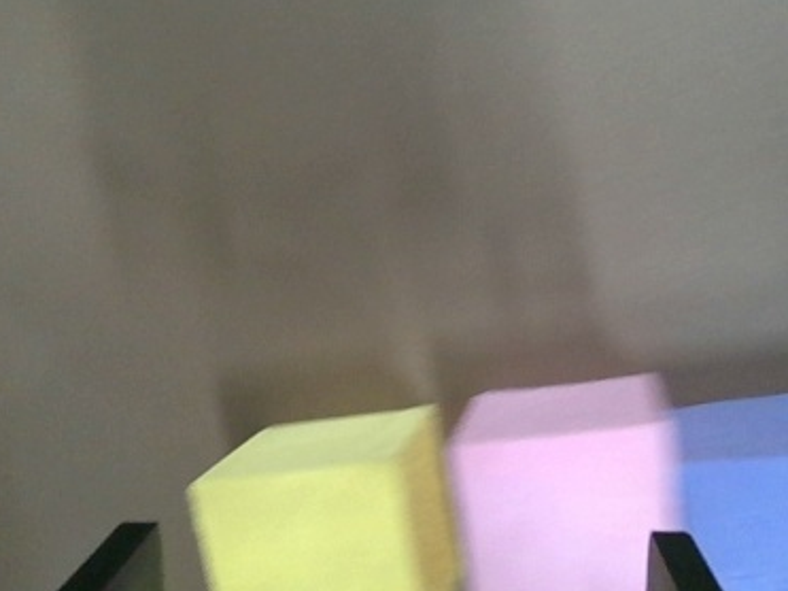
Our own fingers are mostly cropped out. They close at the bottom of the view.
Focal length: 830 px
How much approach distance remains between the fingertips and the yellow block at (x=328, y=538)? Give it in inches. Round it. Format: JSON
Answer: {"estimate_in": 2}
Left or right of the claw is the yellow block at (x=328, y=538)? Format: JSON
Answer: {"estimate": "left"}
